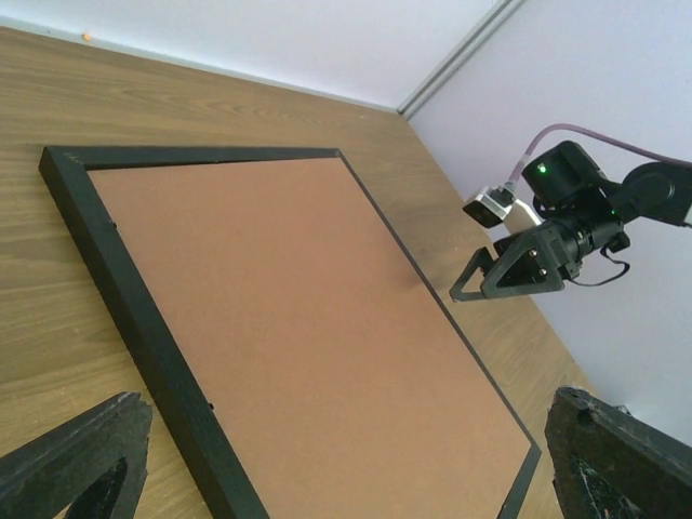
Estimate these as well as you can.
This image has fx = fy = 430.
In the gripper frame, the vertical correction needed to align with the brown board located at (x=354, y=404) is 19 cm down.
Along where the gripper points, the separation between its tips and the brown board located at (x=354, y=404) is 20 cm.
